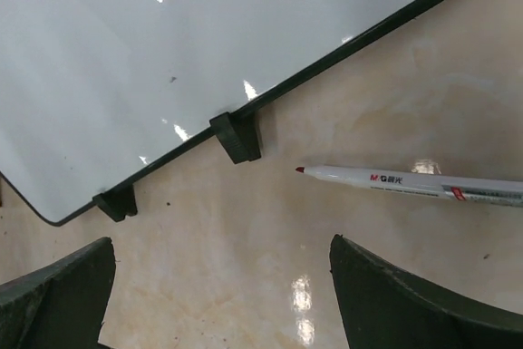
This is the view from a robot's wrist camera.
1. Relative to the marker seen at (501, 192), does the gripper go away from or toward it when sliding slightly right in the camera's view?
toward
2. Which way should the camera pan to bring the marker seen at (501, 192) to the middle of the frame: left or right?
right
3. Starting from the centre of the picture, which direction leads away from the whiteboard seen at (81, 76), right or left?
right
